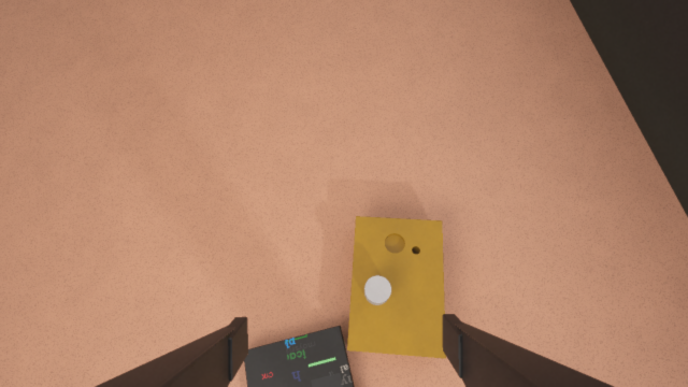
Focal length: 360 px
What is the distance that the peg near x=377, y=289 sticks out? 0.035 meters.
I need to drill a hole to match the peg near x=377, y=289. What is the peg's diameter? 0.031 meters.
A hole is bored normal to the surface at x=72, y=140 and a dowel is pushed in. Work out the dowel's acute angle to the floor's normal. 0 deg.
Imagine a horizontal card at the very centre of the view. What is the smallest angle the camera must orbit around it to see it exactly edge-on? 68 deg.
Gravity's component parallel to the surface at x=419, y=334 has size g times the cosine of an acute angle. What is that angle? 90 deg.
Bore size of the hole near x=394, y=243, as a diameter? 0.027 meters.
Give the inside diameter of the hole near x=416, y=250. 0.011 meters.
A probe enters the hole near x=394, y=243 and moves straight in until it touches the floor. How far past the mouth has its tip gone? 0.008 meters.
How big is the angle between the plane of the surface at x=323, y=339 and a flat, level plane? 0 deg.
